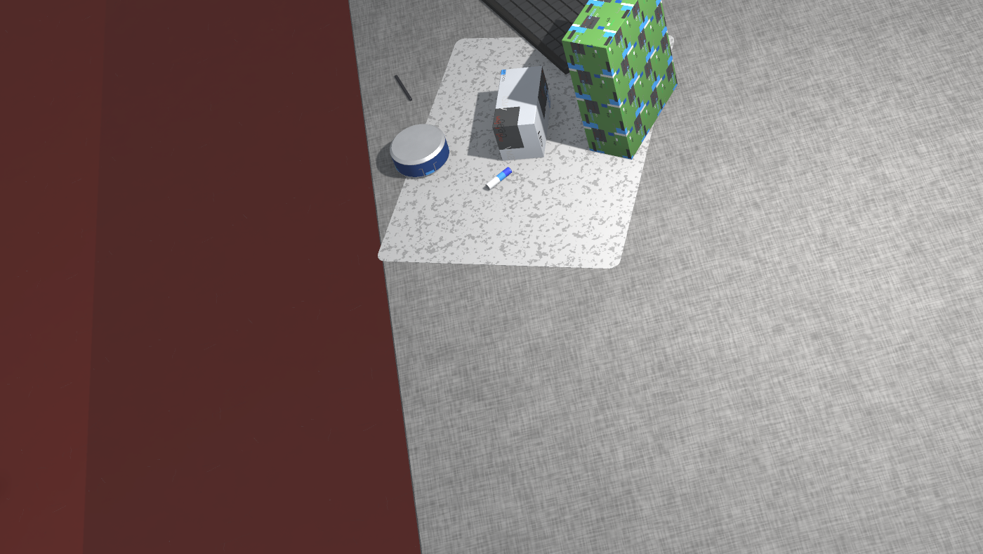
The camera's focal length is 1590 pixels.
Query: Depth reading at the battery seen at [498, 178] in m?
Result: The camera is 2.30 m from the battery seen at [498, 178].
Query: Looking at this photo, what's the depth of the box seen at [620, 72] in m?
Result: Somewhere near 2.18 m.
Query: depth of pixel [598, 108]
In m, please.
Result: Its depth is about 2.23 m.
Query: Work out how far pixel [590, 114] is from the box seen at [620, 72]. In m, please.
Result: Best guess: 0.09 m.
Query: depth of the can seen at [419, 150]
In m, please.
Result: Maybe 2.34 m.
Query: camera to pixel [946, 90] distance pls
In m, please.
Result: The camera is 2.23 m from pixel [946, 90].
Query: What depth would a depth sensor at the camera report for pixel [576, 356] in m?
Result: 2.07 m.
